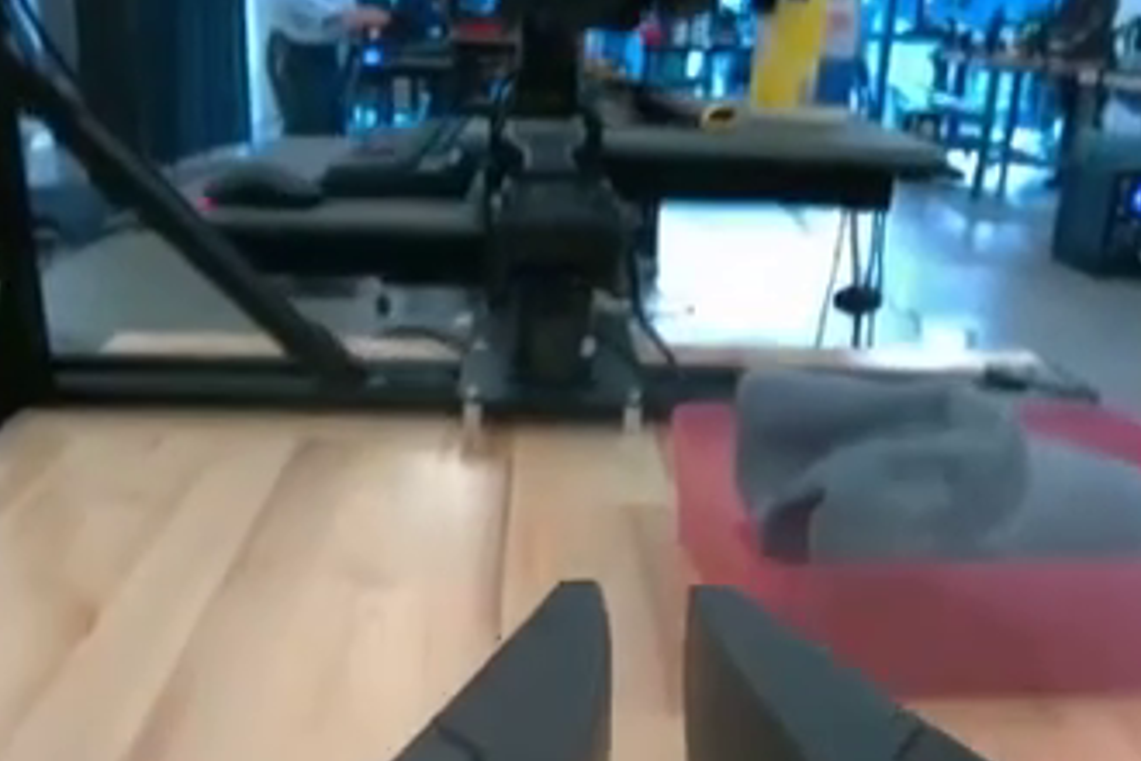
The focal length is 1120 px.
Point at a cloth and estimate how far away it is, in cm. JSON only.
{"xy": [890, 465], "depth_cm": 44.4}
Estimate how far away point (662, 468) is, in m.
0.675
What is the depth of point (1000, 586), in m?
0.440
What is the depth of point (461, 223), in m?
1.007
